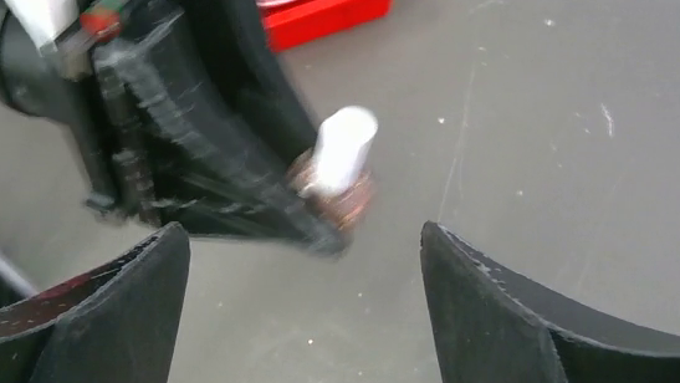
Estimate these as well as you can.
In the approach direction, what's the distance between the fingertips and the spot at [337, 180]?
3.0 centimeters
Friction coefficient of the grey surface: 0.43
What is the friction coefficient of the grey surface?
The grey surface has a friction coefficient of 0.43.
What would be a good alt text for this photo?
A wrist camera view of a blurry dark mechanism and a small white cylinder above a scuffed grey surface.
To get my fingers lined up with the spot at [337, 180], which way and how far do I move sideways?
1.1 centimeters right
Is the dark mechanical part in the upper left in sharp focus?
No, it looks blurry, while the surface behind it is clearer.
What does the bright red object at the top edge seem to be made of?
Probably plastic
